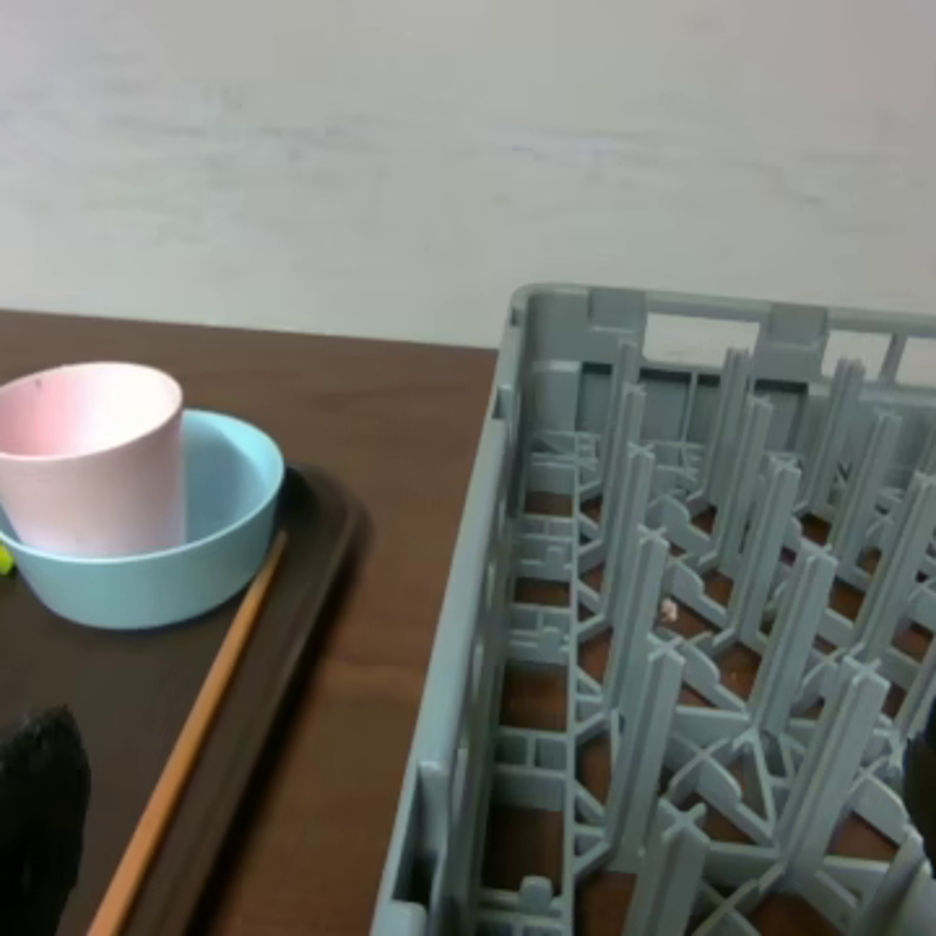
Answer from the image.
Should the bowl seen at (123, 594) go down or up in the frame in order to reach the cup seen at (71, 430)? up
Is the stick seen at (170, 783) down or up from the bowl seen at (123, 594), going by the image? down
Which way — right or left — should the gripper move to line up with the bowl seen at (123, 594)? left
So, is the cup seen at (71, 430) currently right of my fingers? no
